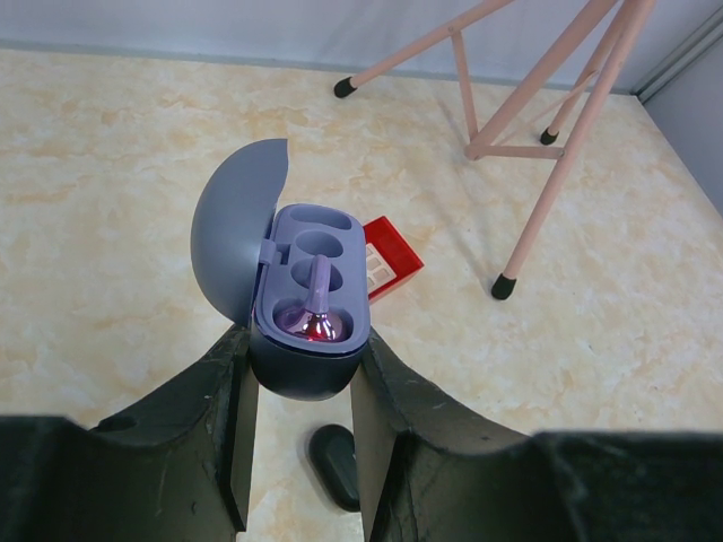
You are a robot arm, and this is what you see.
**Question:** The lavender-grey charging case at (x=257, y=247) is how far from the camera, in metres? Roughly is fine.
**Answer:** Around 0.11m.

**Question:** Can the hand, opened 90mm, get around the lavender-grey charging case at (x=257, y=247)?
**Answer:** Yes.

